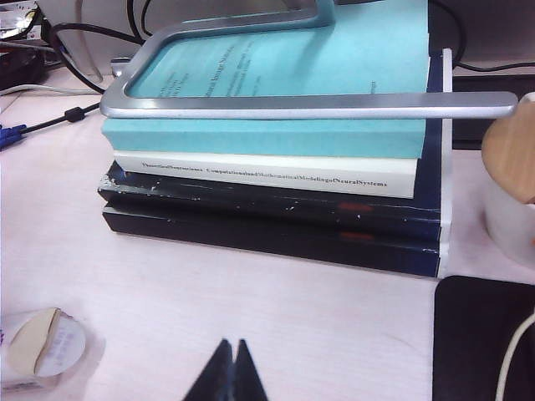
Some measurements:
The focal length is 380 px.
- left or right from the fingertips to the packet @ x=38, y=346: left
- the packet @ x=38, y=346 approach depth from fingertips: 11.3 centimeters
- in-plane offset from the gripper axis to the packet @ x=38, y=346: left by 16.2 centimeters / down by 15.2 centimeters
